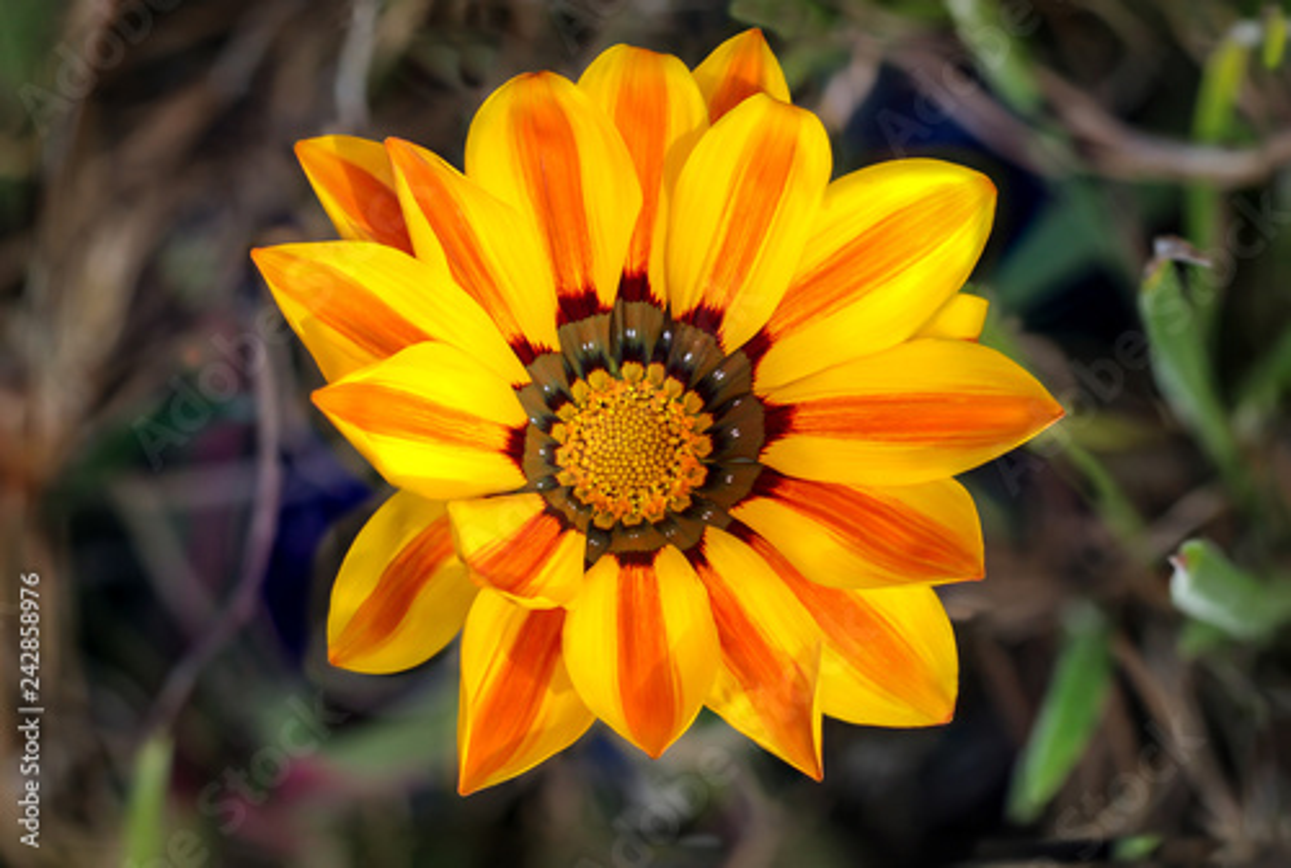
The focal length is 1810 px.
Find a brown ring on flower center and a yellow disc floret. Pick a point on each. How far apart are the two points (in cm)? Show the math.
Brown ring on flower center: at (641, 430), depth ~ 18.9 cm
Yellow disc floret: at (633, 445), depth ~ 18.8 cm
Difference in the image plane ~ 0.2 cm
Depth difference = 18.9 - 18.8 = 0.1 cm
Distance = sqrt(difference in the image plane**2 + depth difference**2) = sqrt(0.2**2 + 0.1**2) = 0.2 cm
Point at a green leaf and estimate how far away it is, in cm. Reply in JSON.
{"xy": [1186, 357], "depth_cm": 20.4}
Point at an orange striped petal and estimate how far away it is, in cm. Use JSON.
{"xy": [907, 414], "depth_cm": 16.7}
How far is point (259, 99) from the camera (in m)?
0.252
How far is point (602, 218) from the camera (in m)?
0.172
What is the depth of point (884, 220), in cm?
16.8
